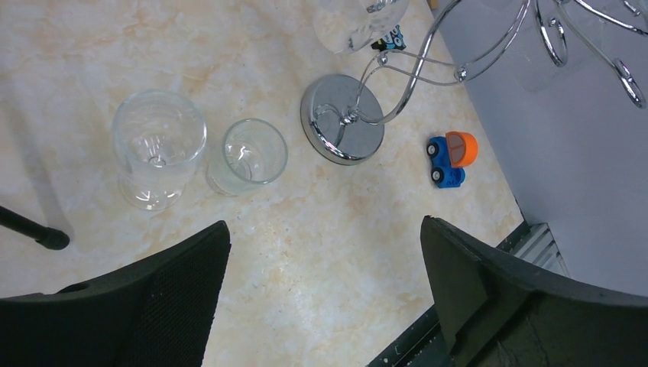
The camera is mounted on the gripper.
left/right shift for the tumbler at 255,153 (metres; positive means right) = -0.077
the tumbler at 255,153 forward offset from the fingertips along the gripper's axis (metres) = 0.165
